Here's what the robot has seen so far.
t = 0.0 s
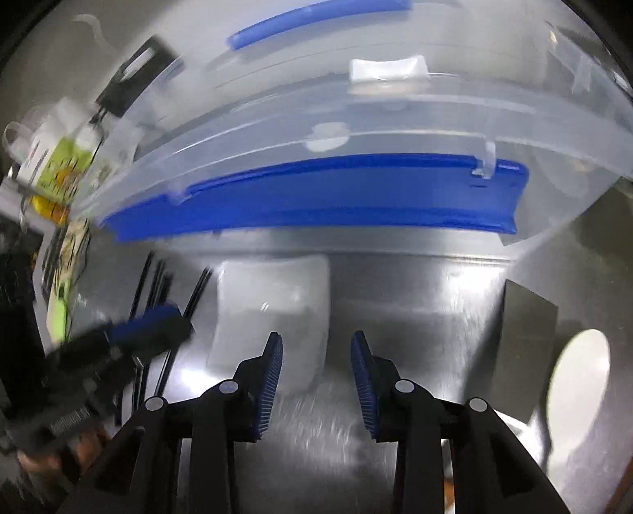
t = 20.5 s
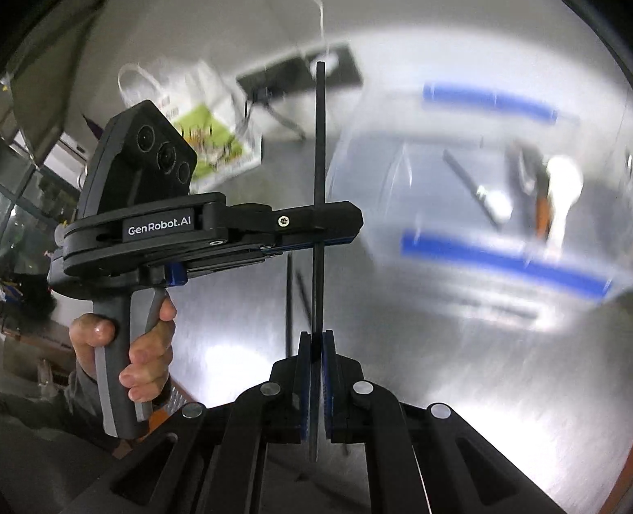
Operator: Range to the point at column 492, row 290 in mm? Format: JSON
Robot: {"result_mm": 266}
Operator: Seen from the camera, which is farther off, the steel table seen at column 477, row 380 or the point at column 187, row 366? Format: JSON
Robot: {"result": "point at column 187, row 366"}
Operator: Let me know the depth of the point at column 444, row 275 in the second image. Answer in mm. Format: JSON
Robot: {"result_mm": 303}
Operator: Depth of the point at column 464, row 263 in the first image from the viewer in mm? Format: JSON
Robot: {"result_mm": 163}
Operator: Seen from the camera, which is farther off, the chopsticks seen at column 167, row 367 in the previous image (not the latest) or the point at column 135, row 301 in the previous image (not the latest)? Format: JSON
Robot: {"result": "point at column 135, row 301 in the previous image (not the latest)"}
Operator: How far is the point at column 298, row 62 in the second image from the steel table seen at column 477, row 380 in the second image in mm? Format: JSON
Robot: {"result_mm": 565}
